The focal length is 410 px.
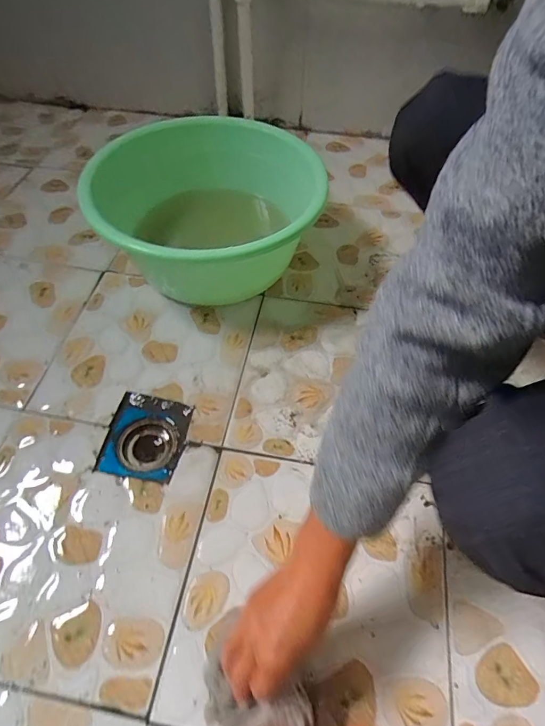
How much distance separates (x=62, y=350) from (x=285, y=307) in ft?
1.263

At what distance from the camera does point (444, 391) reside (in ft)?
0.905

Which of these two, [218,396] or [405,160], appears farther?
[218,396]

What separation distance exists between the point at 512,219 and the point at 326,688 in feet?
1.539

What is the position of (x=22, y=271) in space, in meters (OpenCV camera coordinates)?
(-0.483, -0.176, 0.798)

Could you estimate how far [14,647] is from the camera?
43.7 cm

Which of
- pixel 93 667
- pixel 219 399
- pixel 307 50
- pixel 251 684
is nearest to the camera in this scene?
pixel 251 684

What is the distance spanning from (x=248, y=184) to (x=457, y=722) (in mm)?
861

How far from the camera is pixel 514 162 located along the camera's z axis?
20.2cm

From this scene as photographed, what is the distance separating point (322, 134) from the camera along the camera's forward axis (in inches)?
41.55

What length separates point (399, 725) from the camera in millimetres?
397

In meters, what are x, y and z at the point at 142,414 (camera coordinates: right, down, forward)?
(-0.197, 0.078, 0.617)

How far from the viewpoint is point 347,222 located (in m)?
0.872

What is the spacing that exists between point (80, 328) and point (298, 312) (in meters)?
0.380

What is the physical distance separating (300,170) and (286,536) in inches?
26.08

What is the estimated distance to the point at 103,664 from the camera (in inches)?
16.97

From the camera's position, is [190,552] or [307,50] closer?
[190,552]

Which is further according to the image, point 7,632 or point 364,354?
point 7,632

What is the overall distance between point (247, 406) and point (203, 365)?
4.12 inches

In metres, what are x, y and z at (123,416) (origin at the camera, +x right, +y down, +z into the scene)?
(-0.222, 0.081, 0.609)

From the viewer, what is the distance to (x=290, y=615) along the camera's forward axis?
340 mm

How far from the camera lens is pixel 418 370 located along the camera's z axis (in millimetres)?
269

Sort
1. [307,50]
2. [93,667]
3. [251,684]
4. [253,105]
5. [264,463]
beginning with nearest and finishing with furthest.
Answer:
[251,684] → [93,667] → [264,463] → [307,50] → [253,105]
